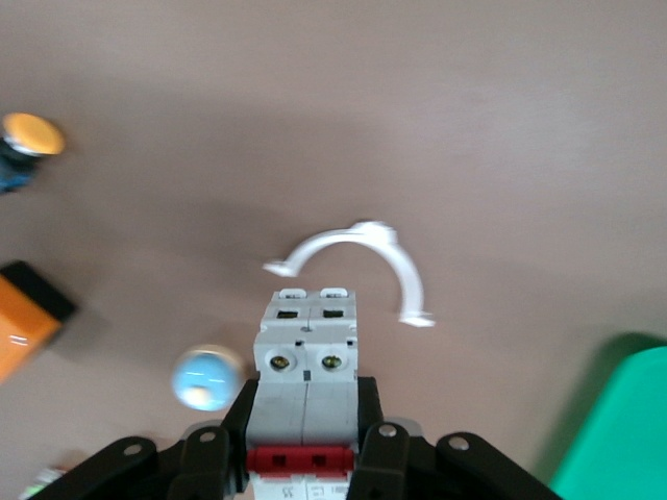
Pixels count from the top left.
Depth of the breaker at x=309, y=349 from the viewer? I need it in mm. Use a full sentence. The distance from the camera to the breaker at x=309, y=349 comes out to 137 mm.
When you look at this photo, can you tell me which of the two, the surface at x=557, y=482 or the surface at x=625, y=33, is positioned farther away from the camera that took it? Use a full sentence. From the camera's viewpoint, the farther of the surface at x=557, y=482 and the surface at x=625, y=33 is the surface at x=557, y=482.
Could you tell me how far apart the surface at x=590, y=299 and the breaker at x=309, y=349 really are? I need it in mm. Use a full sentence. The actual distance between the surface at x=590, y=299 and the breaker at x=309, y=349 is close to 327 mm.
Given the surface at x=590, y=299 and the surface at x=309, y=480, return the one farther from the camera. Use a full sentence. Comparing the surface at x=590, y=299 with the surface at x=309, y=480, the object at greater depth is the surface at x=590, y=299.
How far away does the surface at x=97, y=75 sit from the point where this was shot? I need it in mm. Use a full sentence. The surface at x=97, y=75 appears at a camera distance of 339 mm.
